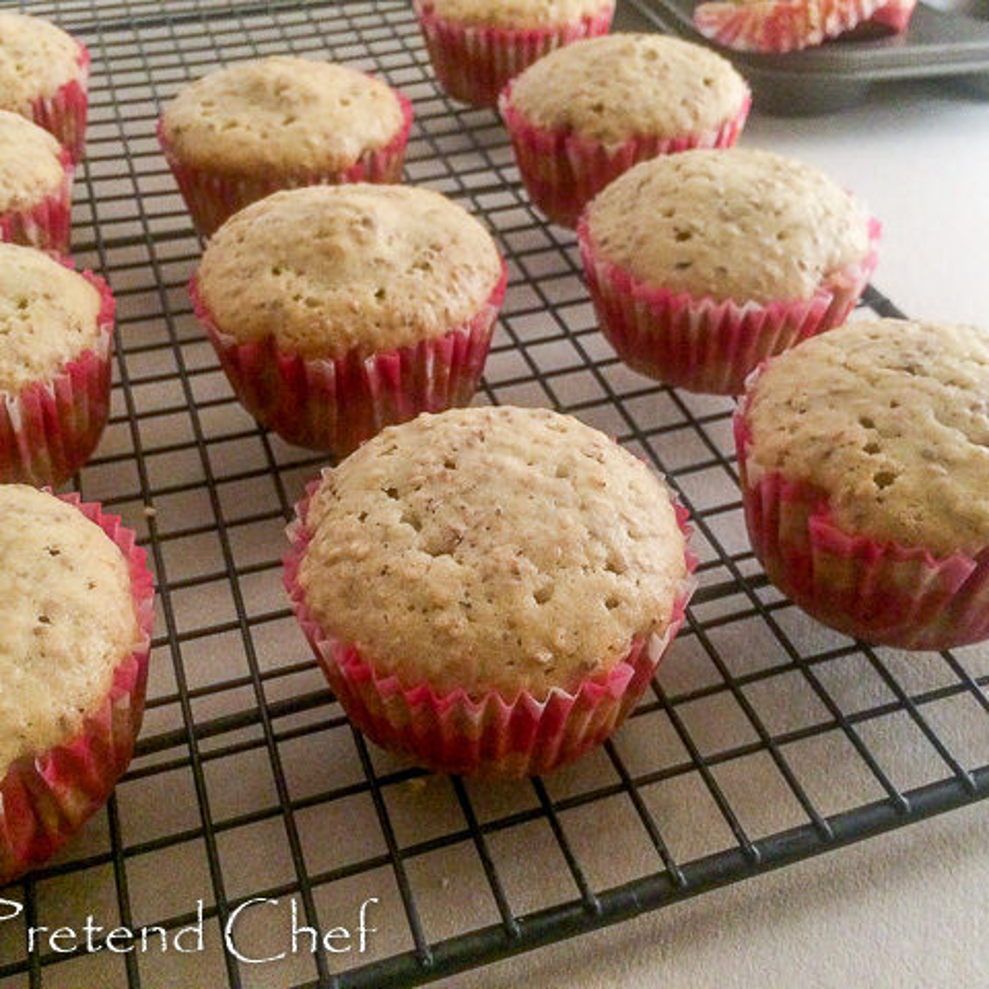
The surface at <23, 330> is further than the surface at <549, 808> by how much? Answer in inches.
2.0 inches
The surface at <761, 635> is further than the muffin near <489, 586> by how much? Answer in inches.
1.8 inches
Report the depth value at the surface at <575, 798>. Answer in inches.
12.0 inches
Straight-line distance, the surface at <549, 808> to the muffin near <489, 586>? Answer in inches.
1.6 inches
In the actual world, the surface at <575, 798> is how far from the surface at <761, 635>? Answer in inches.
2.3 inches
